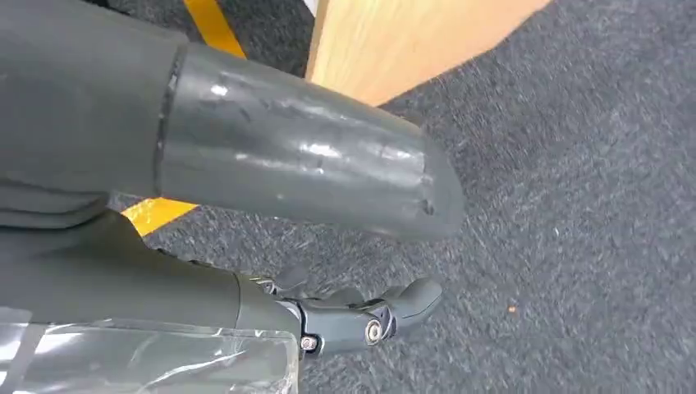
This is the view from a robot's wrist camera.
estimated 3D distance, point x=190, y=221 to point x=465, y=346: 63.2 cm
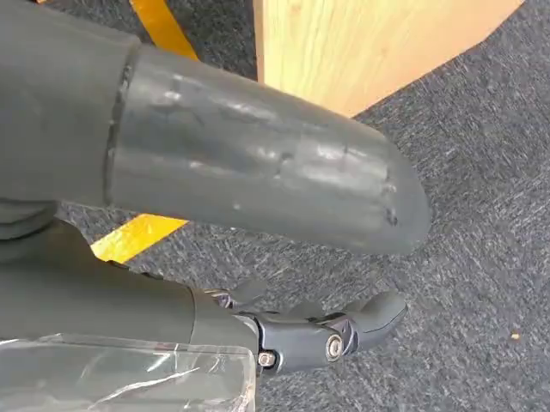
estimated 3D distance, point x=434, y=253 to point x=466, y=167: 18.7 cm
